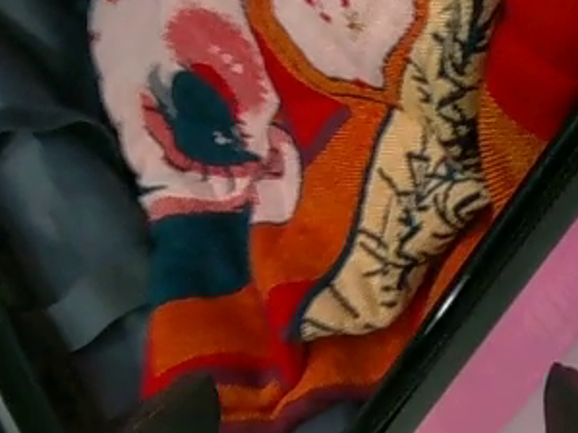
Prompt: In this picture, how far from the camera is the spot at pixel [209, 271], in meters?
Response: 0.290 m

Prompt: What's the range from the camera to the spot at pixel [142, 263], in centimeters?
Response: 30.7 cm

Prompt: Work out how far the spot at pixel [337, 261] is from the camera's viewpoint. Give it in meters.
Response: 0.249 m

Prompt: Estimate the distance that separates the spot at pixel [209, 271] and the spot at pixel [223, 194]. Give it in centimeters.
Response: 4.0 cm

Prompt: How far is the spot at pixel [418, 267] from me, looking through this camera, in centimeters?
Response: 21.4 cm

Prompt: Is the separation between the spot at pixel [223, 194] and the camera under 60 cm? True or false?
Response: true

